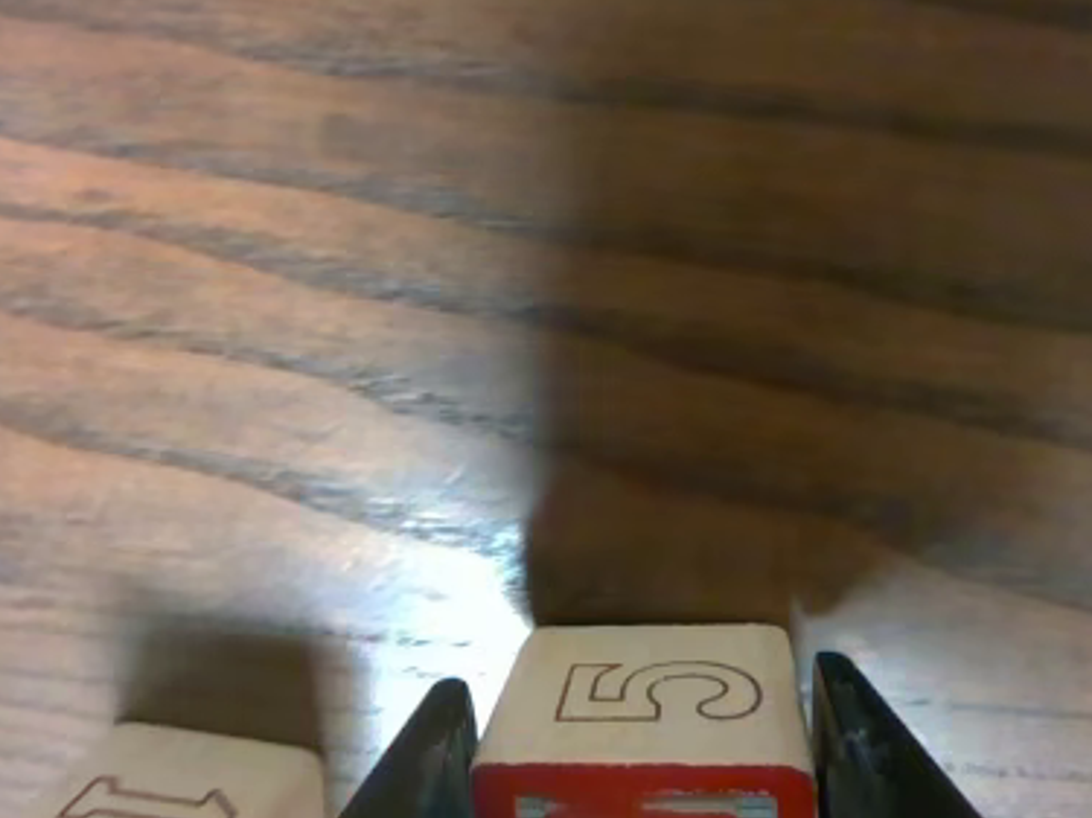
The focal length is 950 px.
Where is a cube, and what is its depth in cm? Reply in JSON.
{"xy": [642, 775], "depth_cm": 8.0}
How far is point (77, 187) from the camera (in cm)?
10.7
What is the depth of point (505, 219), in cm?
10.2
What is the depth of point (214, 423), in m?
0.111
